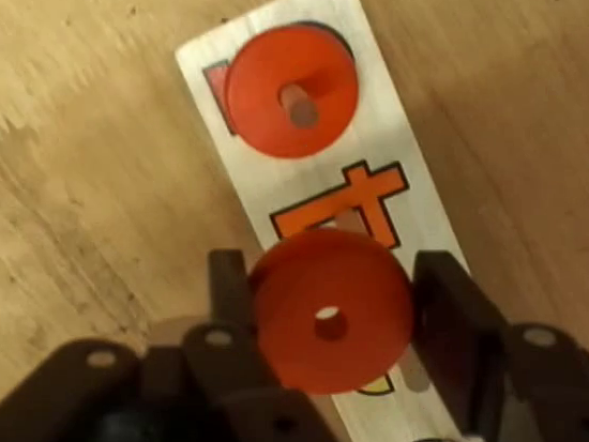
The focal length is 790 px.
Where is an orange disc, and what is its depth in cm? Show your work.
Location: (295, 57)
Edges: (224, 90), (357, 90)
Size in the image = 357 − 224 = 133 px
Physical size ≈ 3.9 cm
Depth = focal length × physical size ÷ size in the image = 790 × 3.9 ÷ 133 = 23.2 cm
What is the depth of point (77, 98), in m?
0.243
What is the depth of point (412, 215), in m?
0.241
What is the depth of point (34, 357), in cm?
26.6
